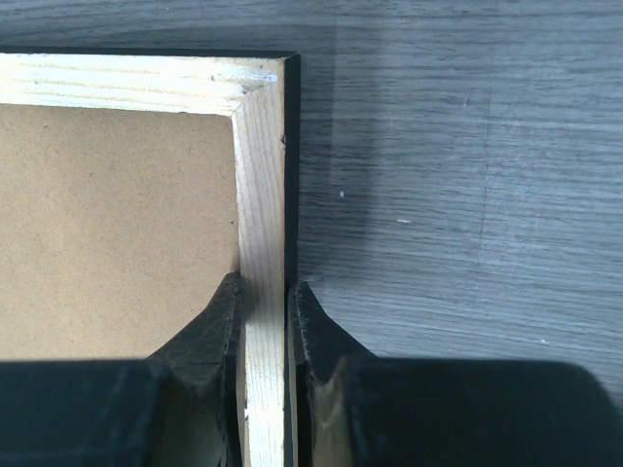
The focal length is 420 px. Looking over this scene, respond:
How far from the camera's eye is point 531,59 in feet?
0.366

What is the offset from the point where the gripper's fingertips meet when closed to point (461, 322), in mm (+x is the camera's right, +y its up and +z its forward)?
(67, -11, 2)

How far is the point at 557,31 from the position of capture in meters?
0.108

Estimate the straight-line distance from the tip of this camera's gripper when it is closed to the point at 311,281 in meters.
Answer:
0.016

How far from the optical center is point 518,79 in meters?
0.114

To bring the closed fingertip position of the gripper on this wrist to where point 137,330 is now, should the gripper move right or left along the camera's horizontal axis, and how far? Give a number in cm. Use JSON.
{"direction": "left", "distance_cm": 5.8}

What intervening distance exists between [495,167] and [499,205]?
0.012m

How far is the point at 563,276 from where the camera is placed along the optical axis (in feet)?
0.447

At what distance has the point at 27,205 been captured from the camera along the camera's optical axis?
0.496 feet

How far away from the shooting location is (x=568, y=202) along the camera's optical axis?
4.95 inches

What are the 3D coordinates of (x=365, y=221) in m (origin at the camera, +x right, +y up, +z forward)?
(0.017, 0.004, 0.140)

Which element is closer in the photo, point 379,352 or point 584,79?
point 584,79

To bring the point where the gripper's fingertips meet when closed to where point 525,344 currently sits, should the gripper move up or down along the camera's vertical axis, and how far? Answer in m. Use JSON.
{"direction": "down", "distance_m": 0.019}

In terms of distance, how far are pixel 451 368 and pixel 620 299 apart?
0.433ft

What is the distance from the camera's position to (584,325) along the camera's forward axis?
143 mm

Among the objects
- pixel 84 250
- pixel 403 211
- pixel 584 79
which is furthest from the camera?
pixel 84 250

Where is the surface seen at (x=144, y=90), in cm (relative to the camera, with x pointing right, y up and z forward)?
(-4.6, 3.9, 11.2)

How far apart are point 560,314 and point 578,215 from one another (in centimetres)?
3.5

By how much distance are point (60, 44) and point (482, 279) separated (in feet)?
0.518

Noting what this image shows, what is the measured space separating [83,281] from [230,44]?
110 mm

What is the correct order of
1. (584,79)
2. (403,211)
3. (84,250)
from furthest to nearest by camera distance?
(84,250) > (403,211) > (584,79)

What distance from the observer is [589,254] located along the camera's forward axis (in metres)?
0.132

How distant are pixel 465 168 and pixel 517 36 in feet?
0.117

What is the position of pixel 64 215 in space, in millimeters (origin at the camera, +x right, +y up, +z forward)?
(-92, 7, 150)

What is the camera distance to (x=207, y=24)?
121mm

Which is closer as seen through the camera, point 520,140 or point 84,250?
point 520,140
